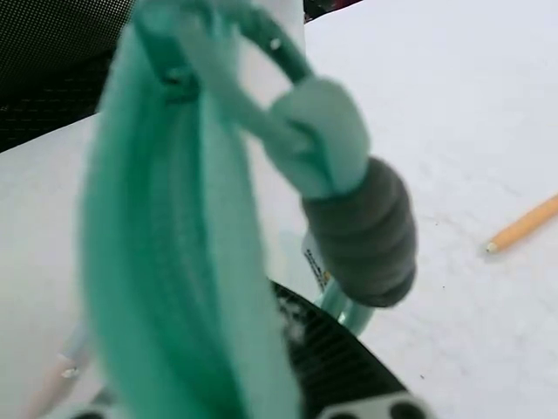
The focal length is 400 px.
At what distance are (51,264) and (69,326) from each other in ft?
0.146

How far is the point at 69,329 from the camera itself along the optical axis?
22.8 centimetres

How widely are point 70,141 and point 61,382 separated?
6.67 inches

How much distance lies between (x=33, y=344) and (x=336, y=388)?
0.712 ft

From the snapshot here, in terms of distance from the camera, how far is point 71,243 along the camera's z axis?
0.256 metres

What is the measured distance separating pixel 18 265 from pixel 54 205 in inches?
1.77

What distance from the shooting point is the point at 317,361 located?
0.072 metres

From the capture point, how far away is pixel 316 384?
0.226 feet

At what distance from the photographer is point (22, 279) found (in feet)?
0.798

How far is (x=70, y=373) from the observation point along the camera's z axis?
216mm

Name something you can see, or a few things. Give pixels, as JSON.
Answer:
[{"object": "grey zipper tag", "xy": [357, 230]}, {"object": "pouch", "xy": [166, 263]}, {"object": "pencil", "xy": [523, 225]}]

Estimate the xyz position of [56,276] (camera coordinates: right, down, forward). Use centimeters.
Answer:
(-13.2, 4.3, 24.5)

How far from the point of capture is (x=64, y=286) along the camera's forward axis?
0.792 feet

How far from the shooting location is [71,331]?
0.227 meters

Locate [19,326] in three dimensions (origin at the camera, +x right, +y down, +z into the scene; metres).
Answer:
(-0.145, 0.070, 0.229)
